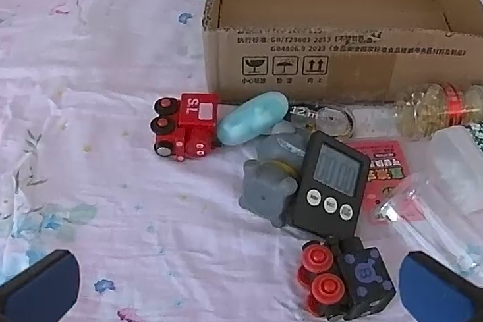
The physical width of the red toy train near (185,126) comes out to 5 cm.
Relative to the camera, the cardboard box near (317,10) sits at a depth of 49 cm.
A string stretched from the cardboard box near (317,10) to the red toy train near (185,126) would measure 21 cm.
